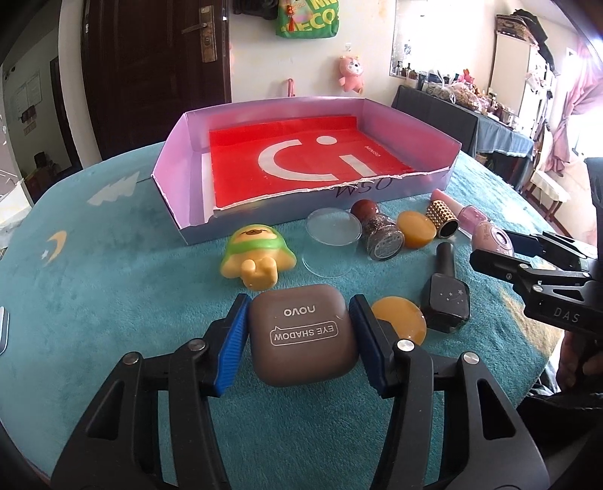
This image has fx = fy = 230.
which nearer the red liner or the brown eye shadow case: The brown eye shadow case.
which nearer the black polish bottle or the glitter jar: The black polish bottle.
camera range to the yellow-green toy: 13.1 centimetres.
width of the yellow-green toy in scene: 4.0 centimetres.
